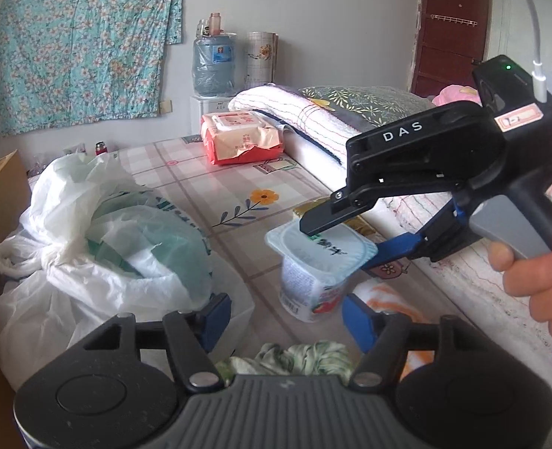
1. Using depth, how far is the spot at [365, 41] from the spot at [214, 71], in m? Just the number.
1.51
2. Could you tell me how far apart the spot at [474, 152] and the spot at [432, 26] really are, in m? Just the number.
3.13
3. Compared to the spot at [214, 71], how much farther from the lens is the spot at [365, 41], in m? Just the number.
0.55
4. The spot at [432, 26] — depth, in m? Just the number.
1.97
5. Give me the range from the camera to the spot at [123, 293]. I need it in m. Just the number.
0.12
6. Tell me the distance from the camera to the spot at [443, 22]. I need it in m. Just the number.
1.83
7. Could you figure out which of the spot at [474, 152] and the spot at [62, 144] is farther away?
spot at [62, 144]
